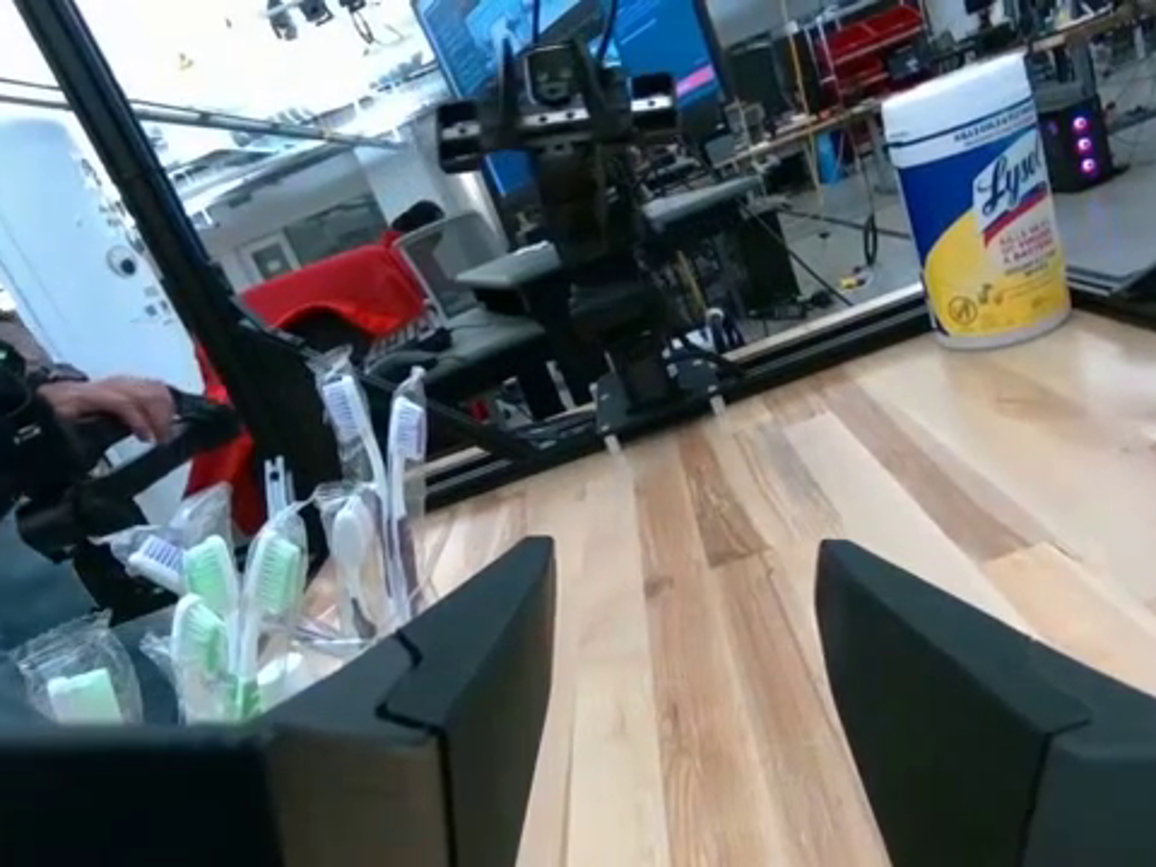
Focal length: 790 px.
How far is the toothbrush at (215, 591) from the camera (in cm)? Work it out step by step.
True size: about 3.0 cm
Edges: (200, 545), (224, 618)
Apparent size = sqrt((224 - 200)^2 + (618 - 545)^2) = 77 px
Distance from the camera = focal length * true size / apparent size = 790 * 3.0 / 77 = 30.8 cm
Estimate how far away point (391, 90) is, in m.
5.122
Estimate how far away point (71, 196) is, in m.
4.022
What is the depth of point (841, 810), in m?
0.294
